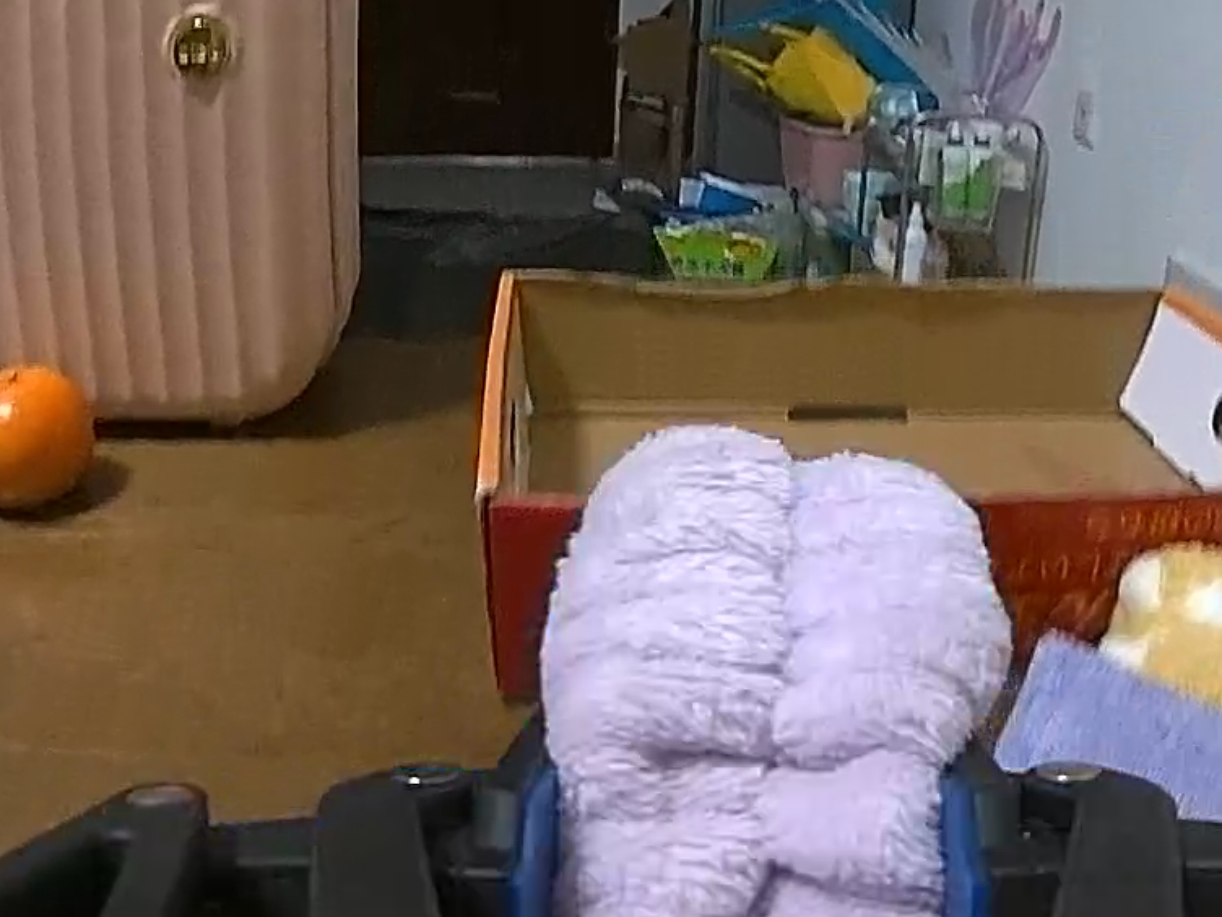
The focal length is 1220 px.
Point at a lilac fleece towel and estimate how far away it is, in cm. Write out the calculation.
Pixel: (771, 646)
Edge pixels: (547, 731), (949, 759)
Size in pixels = √((949 - 547)² + (759 - 731)²) = 403 px
Actual size ≈ 4.4 cm
Distance = focal length × actual size / size in pixels = 1220 × 4.4 / 403 = 13.3 cm
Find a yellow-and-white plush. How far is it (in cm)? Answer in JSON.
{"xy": [1213, 625], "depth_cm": 33.0}
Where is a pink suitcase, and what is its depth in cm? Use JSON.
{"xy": [57, 117], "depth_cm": 45.2}
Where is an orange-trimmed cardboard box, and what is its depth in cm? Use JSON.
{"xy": [1104, 426], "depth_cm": 61.0}
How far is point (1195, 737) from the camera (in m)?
0.28
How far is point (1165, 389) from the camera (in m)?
0.58
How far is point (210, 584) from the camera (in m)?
0.41
